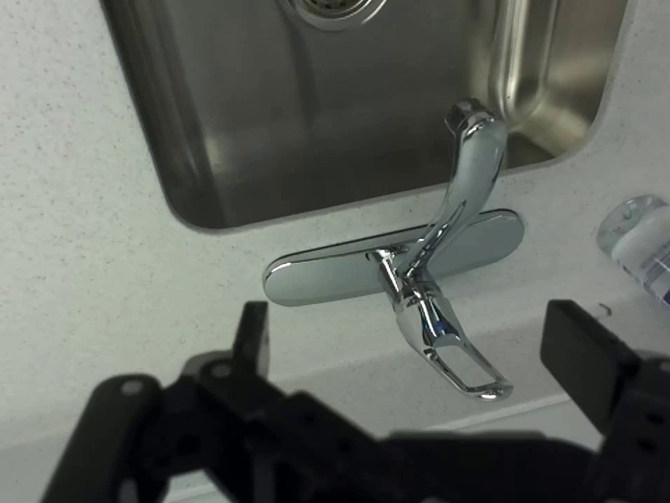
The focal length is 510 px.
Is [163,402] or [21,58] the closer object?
[163,402]

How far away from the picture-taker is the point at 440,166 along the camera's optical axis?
0.512 m

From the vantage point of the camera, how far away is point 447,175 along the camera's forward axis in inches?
19.23

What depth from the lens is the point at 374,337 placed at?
562mm

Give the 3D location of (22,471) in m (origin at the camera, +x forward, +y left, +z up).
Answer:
(0.507, 0.320, -0.225)

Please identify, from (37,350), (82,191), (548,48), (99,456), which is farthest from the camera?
(548,48)

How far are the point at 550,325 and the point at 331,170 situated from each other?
1.358 ft

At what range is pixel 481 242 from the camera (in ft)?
1.652

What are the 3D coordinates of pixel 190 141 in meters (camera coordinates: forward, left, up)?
(0.520, 0.149, 0.113)

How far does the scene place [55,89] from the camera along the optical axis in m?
0.332

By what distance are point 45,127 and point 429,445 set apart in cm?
35.3

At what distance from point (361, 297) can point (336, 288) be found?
0.146 ft

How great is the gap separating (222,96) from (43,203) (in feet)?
0.702

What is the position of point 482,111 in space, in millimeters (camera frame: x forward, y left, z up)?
(258, -73, 69)

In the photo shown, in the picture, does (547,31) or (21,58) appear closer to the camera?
(21,58)

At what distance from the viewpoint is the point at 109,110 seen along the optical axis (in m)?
0.350

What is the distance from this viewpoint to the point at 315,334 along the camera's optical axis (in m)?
0.537

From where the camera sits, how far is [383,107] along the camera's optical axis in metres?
0.565

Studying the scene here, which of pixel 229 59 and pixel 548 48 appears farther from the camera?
pixel 548 48

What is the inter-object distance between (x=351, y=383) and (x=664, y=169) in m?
0.379

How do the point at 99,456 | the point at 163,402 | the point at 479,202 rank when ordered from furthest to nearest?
the point at 479,202
the point at 163,402
the point at 99,456

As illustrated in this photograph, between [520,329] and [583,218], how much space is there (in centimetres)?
14.8

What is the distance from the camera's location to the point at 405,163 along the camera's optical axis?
0.535 metres
